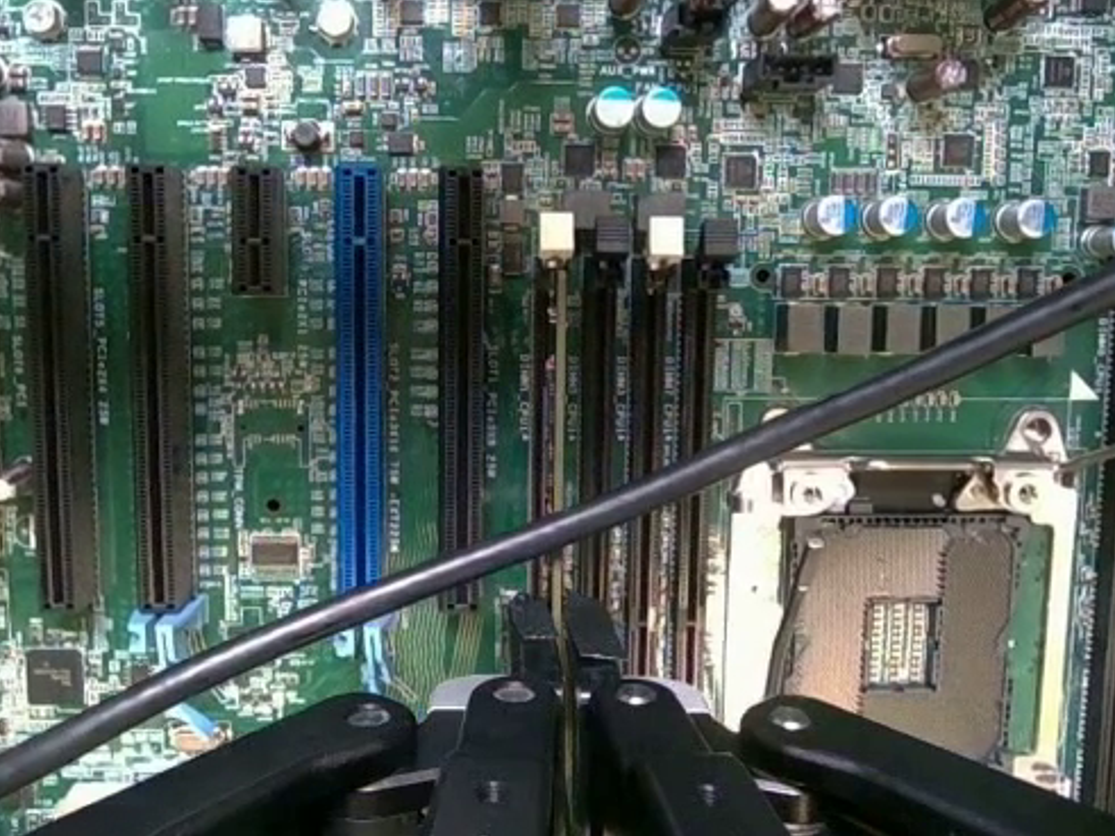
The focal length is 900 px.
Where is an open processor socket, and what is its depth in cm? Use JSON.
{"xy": [900, 628], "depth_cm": 19.3}
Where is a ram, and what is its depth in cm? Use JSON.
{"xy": [550, 460], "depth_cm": 18.8}
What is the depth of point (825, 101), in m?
0.184
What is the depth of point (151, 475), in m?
0.181
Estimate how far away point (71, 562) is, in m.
0.181
